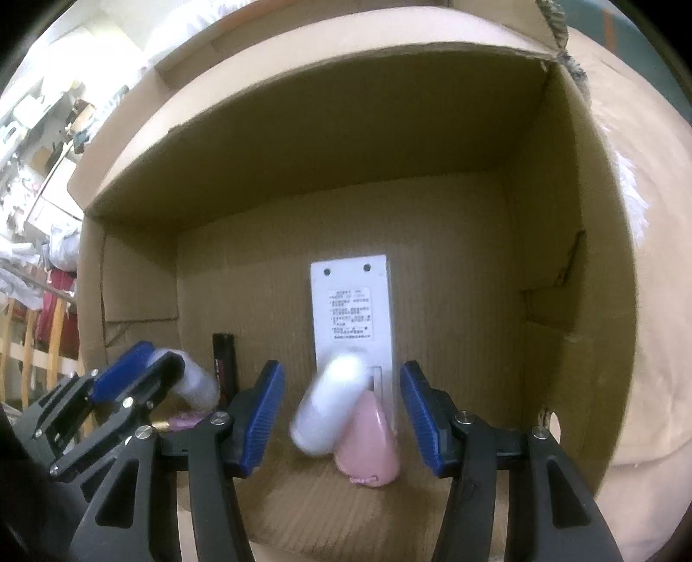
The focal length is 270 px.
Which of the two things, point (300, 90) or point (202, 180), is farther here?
point (202, 180)

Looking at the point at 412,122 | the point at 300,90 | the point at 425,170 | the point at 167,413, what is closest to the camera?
the point at 300,90

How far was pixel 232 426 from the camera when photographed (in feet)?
0.222

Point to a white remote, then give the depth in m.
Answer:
(350,311), 0.144 m

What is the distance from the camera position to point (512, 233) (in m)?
0.133

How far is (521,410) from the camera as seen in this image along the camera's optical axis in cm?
12.6

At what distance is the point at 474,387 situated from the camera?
5.49 inches

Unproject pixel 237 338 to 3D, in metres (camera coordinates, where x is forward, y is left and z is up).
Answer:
(0.189, 0.081, -0.030)

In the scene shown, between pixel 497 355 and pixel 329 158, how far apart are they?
0.146m

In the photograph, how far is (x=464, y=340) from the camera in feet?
0.469

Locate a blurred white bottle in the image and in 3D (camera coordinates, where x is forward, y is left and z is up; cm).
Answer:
(331, 401), at (12.7, 0.7, -5.1)

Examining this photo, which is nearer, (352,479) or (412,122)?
(412,122)

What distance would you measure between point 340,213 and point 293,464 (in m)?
0.163

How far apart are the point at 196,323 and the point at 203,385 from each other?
0.063m

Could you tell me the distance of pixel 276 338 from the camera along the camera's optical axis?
0.589 feet

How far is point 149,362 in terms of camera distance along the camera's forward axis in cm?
13.0

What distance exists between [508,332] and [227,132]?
17.9 centimetres

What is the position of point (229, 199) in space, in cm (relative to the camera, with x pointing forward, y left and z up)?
(16.2, 7.9, 6.9)

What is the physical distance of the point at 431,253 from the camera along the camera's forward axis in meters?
0.150
